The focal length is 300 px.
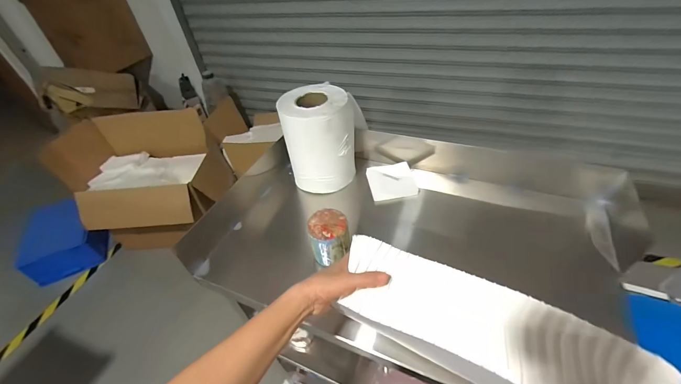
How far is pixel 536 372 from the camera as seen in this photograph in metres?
0.348

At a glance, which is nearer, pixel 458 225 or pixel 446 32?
pixel 458 225

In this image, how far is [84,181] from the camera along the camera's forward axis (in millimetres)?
1920

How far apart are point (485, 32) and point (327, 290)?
242.5cm

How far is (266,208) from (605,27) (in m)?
2.364

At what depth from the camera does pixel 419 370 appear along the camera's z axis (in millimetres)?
531

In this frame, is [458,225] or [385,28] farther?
[385,28]

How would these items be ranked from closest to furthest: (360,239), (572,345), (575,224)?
(572,345) → (360,239) → (575,224)

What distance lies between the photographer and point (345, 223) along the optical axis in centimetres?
60.1

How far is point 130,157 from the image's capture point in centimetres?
181.3

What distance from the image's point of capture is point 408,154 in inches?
32.74

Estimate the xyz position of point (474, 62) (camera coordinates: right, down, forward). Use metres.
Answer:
(1.050, -1.013, 2.340)

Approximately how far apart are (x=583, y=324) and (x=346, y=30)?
243.6 centimetres

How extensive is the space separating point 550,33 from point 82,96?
10.065 ft

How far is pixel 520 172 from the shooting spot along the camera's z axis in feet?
2.515

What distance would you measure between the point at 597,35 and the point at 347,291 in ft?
8.009

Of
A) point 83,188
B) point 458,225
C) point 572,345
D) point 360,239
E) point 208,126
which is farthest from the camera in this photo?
point 83,188

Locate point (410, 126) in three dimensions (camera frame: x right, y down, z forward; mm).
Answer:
(600, -560, 2542)

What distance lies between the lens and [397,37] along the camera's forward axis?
2.368 m

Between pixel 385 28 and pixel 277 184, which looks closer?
pixel 277 184

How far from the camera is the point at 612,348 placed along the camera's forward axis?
0.345 metres

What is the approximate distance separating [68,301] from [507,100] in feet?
10.358

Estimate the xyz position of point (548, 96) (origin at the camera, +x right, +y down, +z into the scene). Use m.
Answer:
(1.527, -0.699, 2.192)
